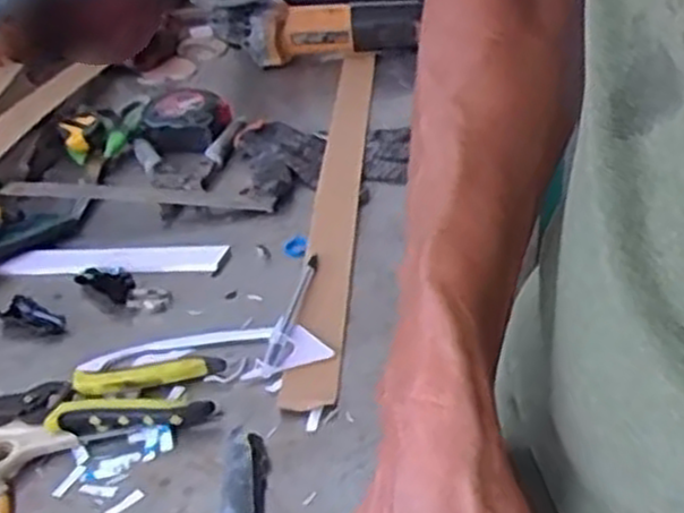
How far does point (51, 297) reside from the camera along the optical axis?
2.388 feet

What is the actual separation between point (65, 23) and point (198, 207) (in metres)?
0.526

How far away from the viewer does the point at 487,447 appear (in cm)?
30.2

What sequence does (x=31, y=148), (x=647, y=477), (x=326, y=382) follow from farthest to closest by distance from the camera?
1. (x=31, y=148)
2. (x=326, y=382)
3. (x=647, y=477)

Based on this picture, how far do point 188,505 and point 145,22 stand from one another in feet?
3.257

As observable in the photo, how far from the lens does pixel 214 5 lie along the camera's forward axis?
107.3cm

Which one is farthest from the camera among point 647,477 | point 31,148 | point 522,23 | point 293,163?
point 31,148

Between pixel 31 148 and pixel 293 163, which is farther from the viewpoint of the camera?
pixel 31 148

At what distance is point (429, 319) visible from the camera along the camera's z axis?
12.74 inches

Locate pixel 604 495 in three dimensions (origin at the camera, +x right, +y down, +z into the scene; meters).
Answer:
(0.096, 0.088, 0.299)

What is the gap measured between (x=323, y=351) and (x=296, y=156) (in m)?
0.304

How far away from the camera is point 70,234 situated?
0.810 meters

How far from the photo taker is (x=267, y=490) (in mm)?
510

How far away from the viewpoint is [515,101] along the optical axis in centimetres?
36.2

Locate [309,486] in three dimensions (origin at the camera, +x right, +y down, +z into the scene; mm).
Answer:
(-17, 136, 508)

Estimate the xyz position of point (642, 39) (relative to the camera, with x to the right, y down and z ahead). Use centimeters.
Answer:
(9.9, -7.1, 27.4)

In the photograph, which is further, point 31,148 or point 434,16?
point 31,148

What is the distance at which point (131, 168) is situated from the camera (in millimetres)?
926

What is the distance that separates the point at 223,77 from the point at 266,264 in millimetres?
470

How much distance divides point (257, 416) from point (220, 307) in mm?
138

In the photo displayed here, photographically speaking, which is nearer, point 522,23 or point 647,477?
point 647,477

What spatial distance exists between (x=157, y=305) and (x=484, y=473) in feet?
1.464

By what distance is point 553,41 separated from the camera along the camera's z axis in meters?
0.377
